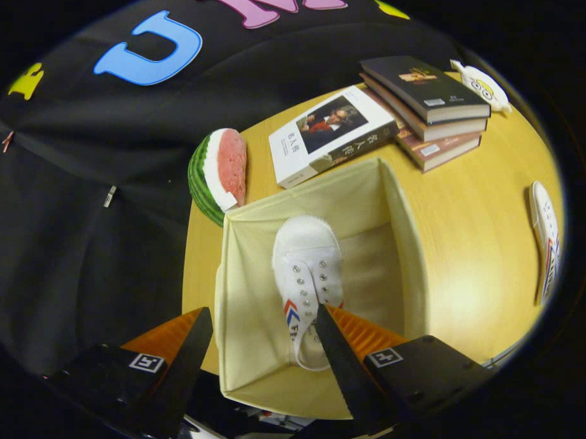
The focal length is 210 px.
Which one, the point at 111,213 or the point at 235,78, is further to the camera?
the point at 111,213

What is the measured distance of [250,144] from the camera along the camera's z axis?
582mm

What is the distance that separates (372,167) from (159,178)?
2.934ft

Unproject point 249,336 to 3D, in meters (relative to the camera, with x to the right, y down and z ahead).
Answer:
(-0.048, 0.163, 0.214)

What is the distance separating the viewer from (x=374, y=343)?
3.34 inches

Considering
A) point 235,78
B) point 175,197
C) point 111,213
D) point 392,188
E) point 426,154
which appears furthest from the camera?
point 175,197

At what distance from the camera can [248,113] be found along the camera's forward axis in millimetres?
628

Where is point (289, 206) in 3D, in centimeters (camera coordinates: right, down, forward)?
(-0.4, -1.7, 22.4)

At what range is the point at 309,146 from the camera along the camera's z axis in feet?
1.28

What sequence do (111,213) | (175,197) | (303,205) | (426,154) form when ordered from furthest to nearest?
(175,197) → (111,213) → (426,154) → (303,205)

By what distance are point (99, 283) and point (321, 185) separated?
87.9cm

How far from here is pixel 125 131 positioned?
1.715ft

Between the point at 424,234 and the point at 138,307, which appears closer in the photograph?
the point at 424,234

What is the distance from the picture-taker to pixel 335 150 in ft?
1.14

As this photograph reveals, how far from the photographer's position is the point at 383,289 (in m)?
0.27

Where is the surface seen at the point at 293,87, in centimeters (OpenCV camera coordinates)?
(1.9, -49.9, 56.0)

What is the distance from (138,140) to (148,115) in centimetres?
13.1

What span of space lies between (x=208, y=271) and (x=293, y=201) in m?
0.38

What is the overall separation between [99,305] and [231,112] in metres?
0.97

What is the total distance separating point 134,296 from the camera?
2.011ft

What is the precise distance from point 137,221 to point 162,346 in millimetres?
917

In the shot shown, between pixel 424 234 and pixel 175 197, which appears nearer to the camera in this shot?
pixel 424 234

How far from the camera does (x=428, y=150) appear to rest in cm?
27.7
